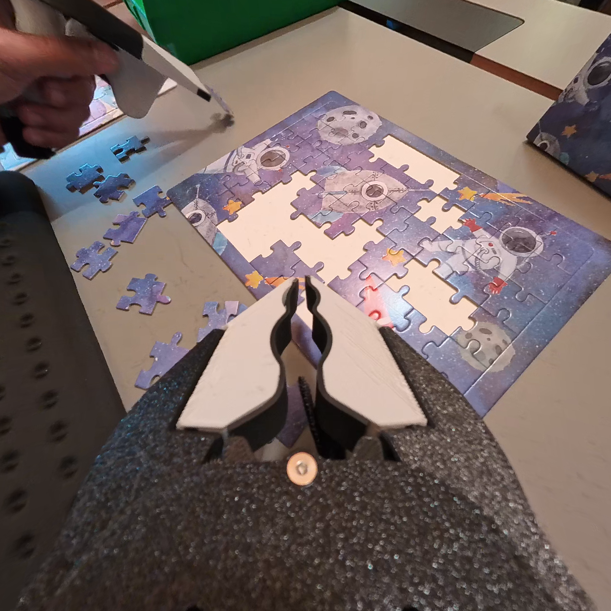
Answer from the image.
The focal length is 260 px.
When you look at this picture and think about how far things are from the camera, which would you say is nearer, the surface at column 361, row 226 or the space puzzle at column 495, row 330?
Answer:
the space puzzle at column 495, row 330
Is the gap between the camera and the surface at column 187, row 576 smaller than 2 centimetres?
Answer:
nope
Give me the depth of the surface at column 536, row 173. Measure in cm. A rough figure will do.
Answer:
21 centimetres
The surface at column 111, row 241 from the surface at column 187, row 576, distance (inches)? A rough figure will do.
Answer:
10 inches
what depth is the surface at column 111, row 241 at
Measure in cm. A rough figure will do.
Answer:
23 centimetres
